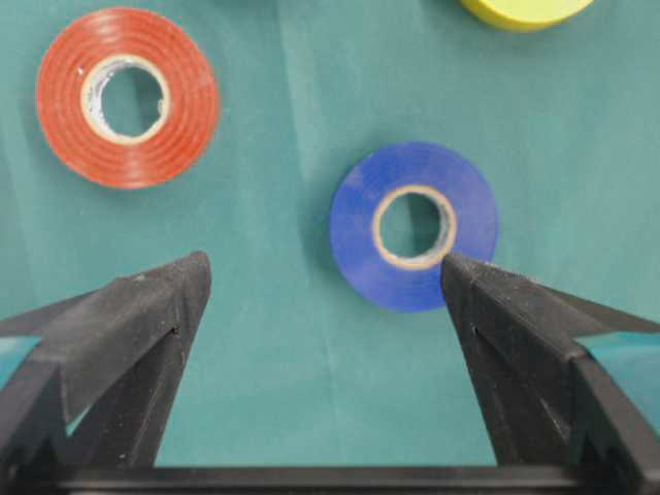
Is the distance from the camera to the spot at x=498, y=439 smaller than the distance from the camera to the spot at x=419, y=446?

yes

I'd like the distance from the camera to the spot at x=64, y=233. [inches]

11.7

Estimate how far the spot at x=583, y=198 lies from the spot at x=601, y=332 in the physical scene. [inches]

8.6

Which one is more in the foreground, the spot at x=583, y=198 or the spot at x=601, y=332?

spot at x=601, y=332

How far into the scene is the spot at x=500, y=52, counting from the camera? [inches]

11.7

How far back from the lens is the spot at x=552, y=54? [inches]

11.7

Estimate, in the real 3D scene, the distance from the spot at x=498, y=439 to the spot at x=419, y=446. [inches]

7.6

